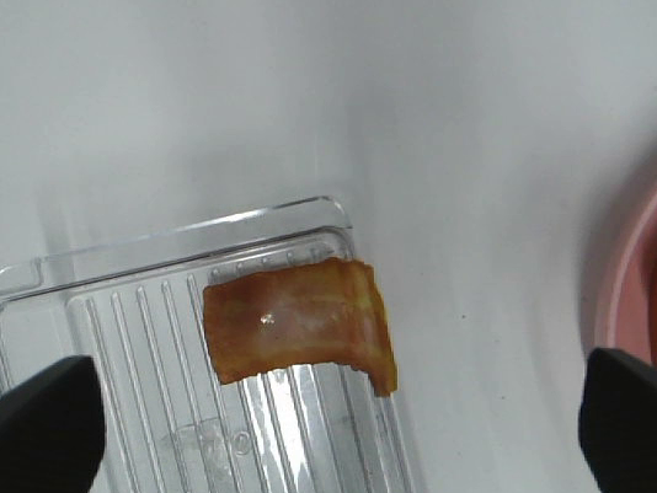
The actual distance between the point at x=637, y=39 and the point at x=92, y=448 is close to 26.5 cm.
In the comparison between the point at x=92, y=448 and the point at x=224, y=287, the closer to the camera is the point at x=92, y=448.
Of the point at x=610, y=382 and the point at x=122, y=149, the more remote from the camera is the point at x=122, y=149.
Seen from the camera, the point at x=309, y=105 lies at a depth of 26.5 cm.
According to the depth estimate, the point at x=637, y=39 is 26.3 cm from the camera.
